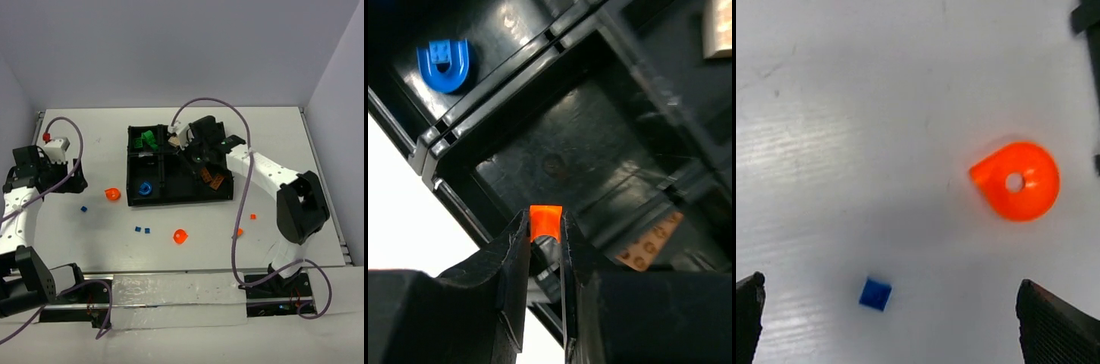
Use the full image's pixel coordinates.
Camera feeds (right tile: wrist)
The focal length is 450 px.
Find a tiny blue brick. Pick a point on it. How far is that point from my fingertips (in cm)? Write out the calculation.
Where the fingertips would meet: pixel (888, 285), depth: about 14.9 cm
Tiny blue brick: pixel (875, 293), depth: about 27.4 cm
Ahead = object depth - fingertip depth = 27.4 - 14.9 = 12.5 cm
Right of the fingertips: about -1.3 cm
Down from the fingertips: about 2.0 cm
Distance = sqrt(ahead^2 + right^2 + down^2) = sqrt(12.5^2 + (-1.3)^2 + 2.0^2) = 12.7 cm
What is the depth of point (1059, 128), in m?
0.28
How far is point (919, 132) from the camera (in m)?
0.27
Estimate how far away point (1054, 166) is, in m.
0.27
